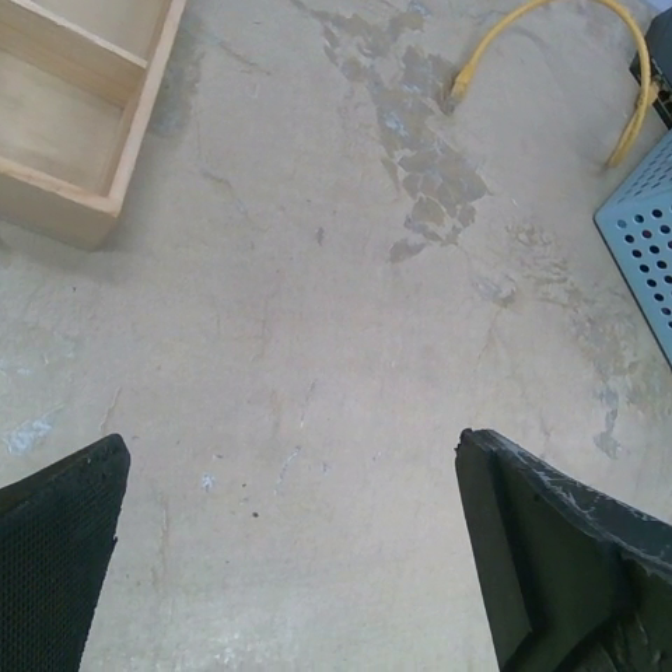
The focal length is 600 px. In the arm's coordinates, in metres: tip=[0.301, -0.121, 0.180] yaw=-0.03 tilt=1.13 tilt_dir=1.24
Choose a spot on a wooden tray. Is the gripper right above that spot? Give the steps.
Wooden tray: at (11, 126)
Going straight down, the gripper lands at: (127, 454)
Offset right in the image ≈ -0.066 m
Offset up in the image ≈ 0.148 m
Image right, in the arm's axes = (cos(yaw), sin(yaw)) = (cos(-0.03), sin(-0.03)) = (1.000, -0.030)
Image up, in the arm's axes = (-sin(yaw), cos(yaw)) = (0.030, 1.000)
Move = offset right × image right + offset up × image up = -0.066 × (1.000, -0.030) + 0.148 × (0.030, 1.000) = (-0.062, 0.150) m
Target = tip + move = (0.301, -0.121) + (-0.062, 0.150) = (0.239, 0.029) m
Length of the move = √((-0.062)² + 0.150²) = 0.162 m
Lined up (within 0.02 m)? 0.162 ≥ 0.02, so no
